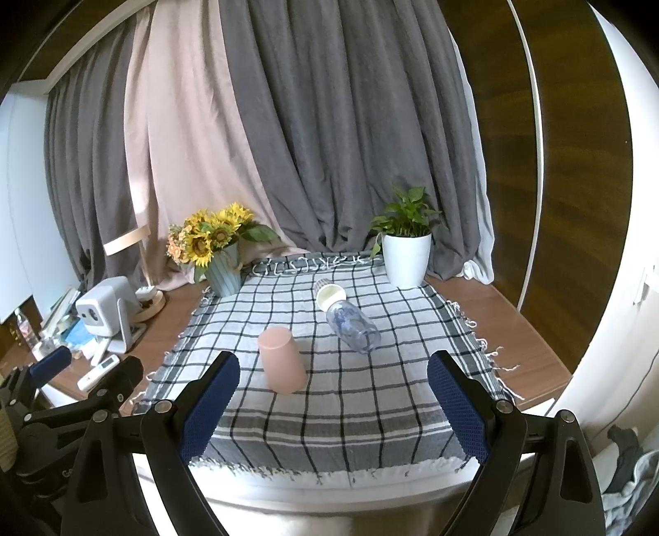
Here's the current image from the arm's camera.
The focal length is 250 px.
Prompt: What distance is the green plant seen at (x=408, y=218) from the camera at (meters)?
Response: Its depth is about 0.613m.

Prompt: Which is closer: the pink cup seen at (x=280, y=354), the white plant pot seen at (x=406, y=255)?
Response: The pink cup is nearer the lens.

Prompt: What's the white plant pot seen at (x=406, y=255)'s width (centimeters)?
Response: About 12.1cm.

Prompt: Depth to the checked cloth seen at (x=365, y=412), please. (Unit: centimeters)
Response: It's 35.9cm away.

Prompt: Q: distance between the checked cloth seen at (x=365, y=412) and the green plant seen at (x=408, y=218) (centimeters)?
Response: About 46.9cm apart.

